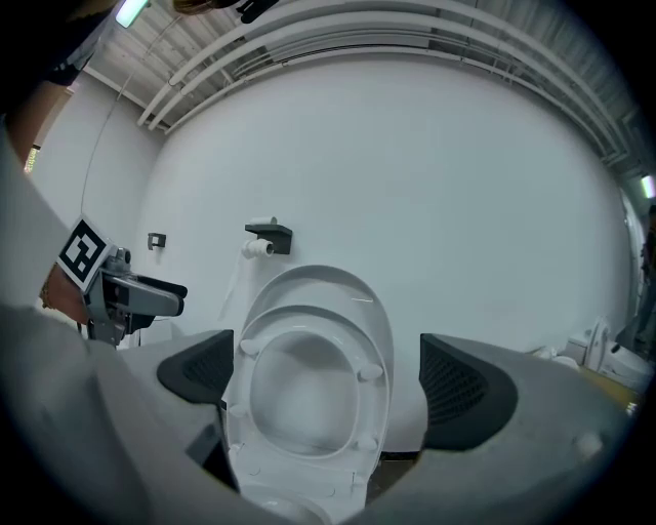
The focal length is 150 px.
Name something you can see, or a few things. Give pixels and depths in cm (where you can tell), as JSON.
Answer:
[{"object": "upright lid", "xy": [328, 287], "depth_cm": 36.2}, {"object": "seat ring", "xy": [303, 396]}]

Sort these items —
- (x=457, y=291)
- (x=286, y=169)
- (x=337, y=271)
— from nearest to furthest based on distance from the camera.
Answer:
(x=337, y=271), (x=457, y=291), (x=286, y=169)

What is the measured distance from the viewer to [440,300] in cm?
45.2

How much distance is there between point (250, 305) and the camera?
0.617 meters

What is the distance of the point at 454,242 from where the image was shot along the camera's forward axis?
1.491ft

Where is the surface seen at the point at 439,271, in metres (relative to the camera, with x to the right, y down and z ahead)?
(0.389, 0.042, 0.462)

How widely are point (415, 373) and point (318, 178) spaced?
2.773 ft

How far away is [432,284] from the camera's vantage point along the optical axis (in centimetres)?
46.5

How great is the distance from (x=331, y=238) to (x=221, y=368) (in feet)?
1.710

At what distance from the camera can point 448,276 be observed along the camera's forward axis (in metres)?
0.452

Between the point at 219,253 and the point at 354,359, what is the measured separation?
75.1 centimetres

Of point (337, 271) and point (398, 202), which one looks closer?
point (337, 271)

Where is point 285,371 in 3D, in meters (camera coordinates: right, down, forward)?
(-0.098, 0.272, 0.319)

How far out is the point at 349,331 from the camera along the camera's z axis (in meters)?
0.267

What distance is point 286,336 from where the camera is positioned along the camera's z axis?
0.924 ft

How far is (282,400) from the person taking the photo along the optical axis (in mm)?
297

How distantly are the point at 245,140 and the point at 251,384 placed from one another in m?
1.123

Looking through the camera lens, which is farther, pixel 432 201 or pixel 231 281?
pixel 231 281
